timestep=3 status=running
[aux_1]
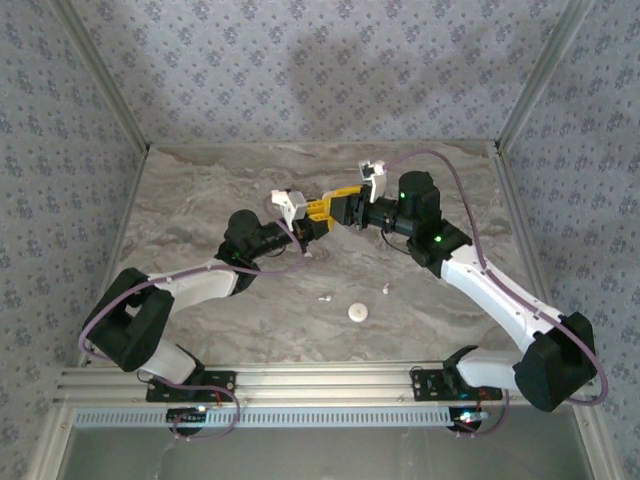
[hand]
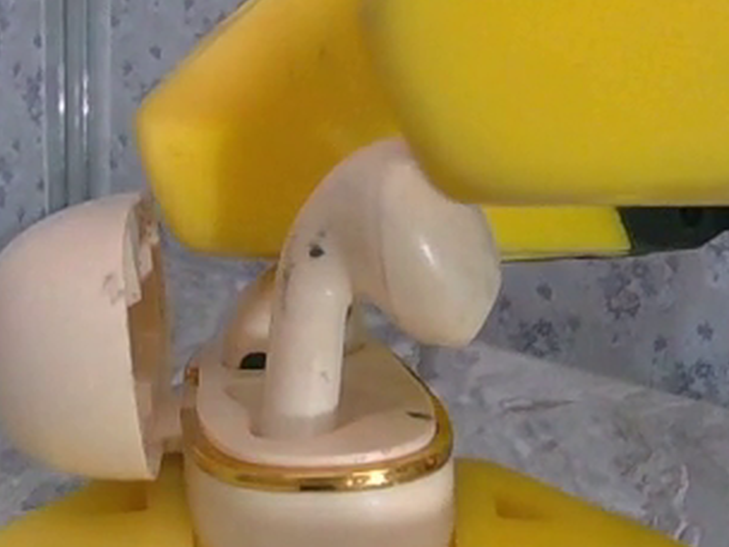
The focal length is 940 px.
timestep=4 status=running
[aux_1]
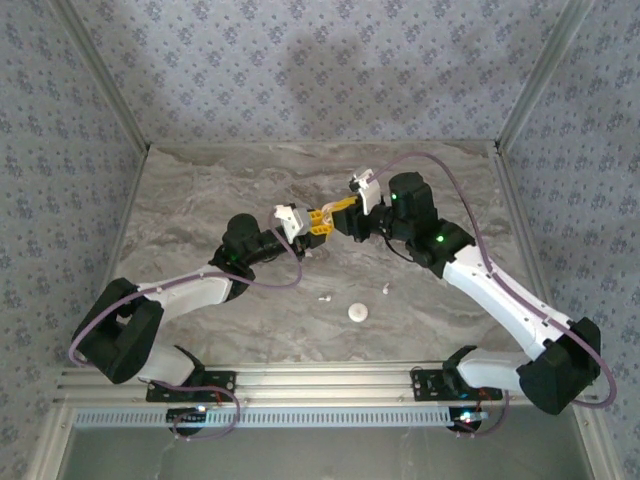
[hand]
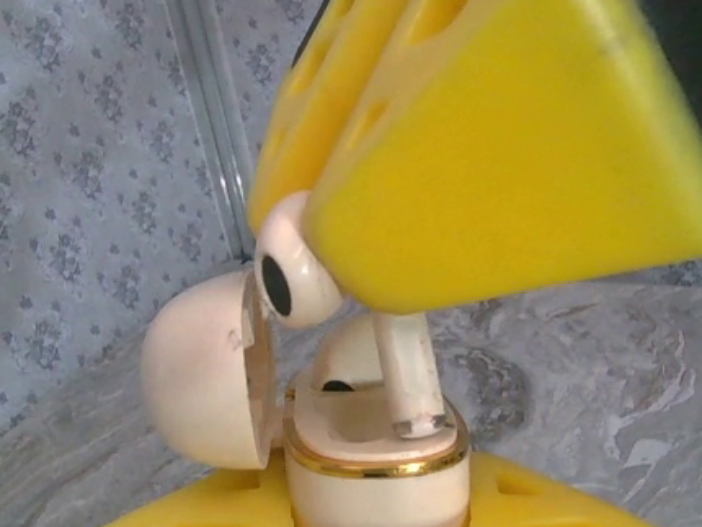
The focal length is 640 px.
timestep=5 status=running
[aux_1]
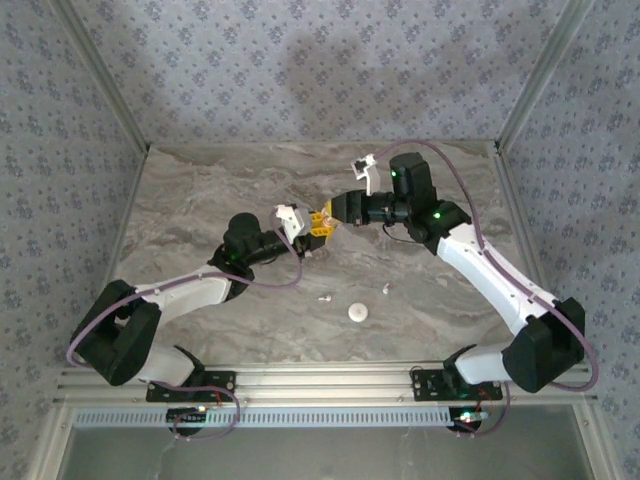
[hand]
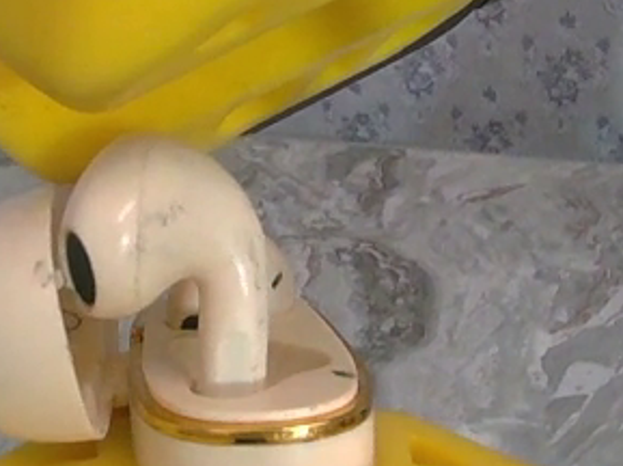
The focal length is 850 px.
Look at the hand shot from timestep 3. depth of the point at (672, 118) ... 5 cm
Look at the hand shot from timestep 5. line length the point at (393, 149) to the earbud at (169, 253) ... 60 cm
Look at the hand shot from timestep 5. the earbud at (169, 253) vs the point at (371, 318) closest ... The earbud at (169, 253)
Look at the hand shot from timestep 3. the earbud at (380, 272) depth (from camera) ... 7 cm
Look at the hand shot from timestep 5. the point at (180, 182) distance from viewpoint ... 7 cm
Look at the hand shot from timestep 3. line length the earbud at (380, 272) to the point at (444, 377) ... 57 cm
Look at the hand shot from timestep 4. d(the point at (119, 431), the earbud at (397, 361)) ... 50 cm
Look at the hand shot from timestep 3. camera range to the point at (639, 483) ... 55 cm
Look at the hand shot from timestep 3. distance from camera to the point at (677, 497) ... 55 cm
